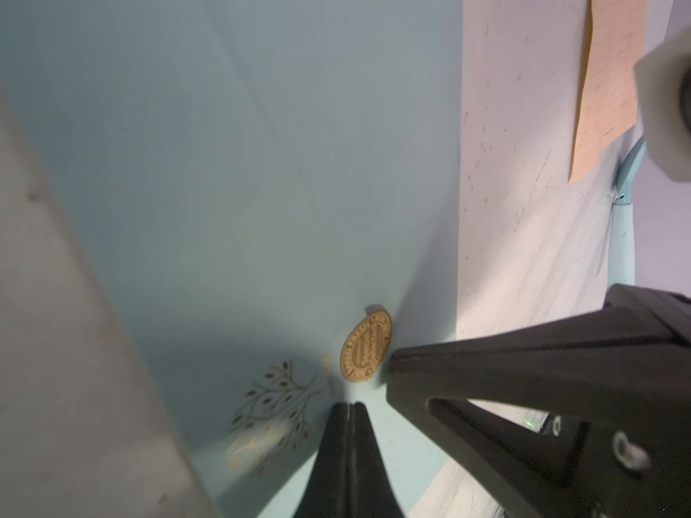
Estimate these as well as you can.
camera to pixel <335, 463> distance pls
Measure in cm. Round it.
It's about 7 centimetres away.
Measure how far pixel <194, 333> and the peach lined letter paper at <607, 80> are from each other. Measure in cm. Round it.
About 30 centimetres.
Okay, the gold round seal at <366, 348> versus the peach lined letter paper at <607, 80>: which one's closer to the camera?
Closer: the gold round seal
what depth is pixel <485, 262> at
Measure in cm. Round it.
It's 15 centimetres away.
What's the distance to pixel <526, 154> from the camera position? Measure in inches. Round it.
About 6 inches from the camera.
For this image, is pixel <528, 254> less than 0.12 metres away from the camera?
no
